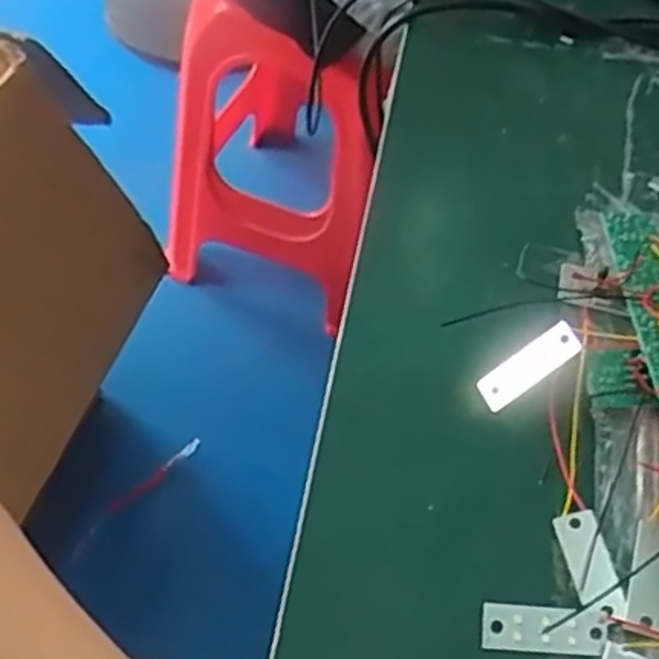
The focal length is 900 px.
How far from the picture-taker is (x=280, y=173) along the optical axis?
159.2 cm

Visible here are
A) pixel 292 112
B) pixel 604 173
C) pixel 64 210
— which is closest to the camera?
pixel 604 173

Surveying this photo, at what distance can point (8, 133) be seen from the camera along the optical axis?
953 millimetres

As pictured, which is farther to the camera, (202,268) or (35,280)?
(202,268)

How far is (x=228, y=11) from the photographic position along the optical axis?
1.12 m

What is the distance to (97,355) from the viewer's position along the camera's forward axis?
1038 mm

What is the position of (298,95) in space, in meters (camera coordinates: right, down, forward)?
(-0.049, -0.391, 1.551)

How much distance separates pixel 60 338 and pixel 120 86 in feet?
3.29

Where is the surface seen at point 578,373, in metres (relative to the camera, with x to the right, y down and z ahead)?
(0.103, 0.018, 0.362)

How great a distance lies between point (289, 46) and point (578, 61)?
1.947ft

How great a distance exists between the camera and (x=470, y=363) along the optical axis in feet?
1.27

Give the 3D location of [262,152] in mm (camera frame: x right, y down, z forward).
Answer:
(-114, -307, 1607)

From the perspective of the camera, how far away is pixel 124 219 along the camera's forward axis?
0.97m

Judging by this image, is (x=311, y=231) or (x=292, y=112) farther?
(x=292, y=112)

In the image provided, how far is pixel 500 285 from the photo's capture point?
1.401 feet

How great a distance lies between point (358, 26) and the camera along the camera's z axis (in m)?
1.00

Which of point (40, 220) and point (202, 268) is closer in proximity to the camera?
point (40, 220)

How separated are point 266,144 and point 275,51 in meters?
0.58

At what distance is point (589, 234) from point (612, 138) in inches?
3.26

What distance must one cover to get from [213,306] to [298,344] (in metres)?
0.15

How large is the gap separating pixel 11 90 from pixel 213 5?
32.4cm

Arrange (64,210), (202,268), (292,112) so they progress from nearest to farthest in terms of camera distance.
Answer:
1. (64,210)
2. (202,268)
3. (292,112)

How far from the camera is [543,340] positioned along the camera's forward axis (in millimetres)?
371
